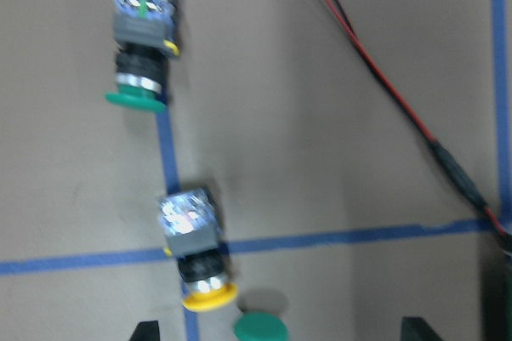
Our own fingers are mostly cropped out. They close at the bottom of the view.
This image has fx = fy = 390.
- The gripper should point straight at the green-capped button at x=259, y=335. How far must it move in each in-plane direction? (in mm)
- left by 4 mm / down by 54 mm
- Looking down the gripper's axis, how far ahead of the tips is the green-capped button at x=259, y=335? (in mm)
- 99 mm
